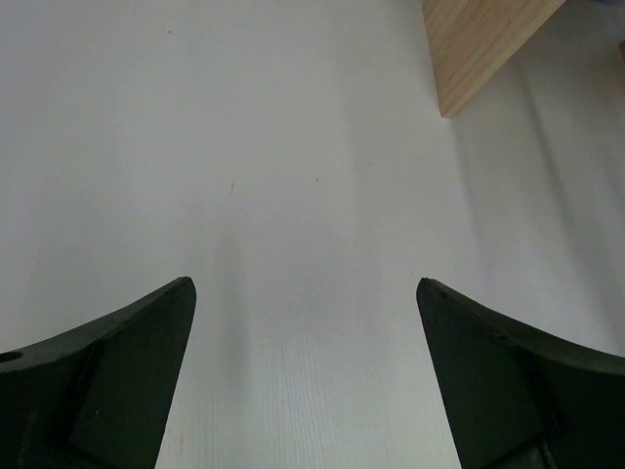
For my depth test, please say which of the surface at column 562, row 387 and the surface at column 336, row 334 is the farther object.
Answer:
surface at column 336, row 334
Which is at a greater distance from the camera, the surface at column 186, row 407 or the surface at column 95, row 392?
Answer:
surface at column 186, row 407
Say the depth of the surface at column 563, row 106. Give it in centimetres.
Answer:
57.4
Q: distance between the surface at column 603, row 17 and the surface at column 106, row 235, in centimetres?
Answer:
86.6
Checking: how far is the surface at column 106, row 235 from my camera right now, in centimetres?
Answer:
35.7
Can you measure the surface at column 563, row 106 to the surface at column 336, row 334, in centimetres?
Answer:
50.4
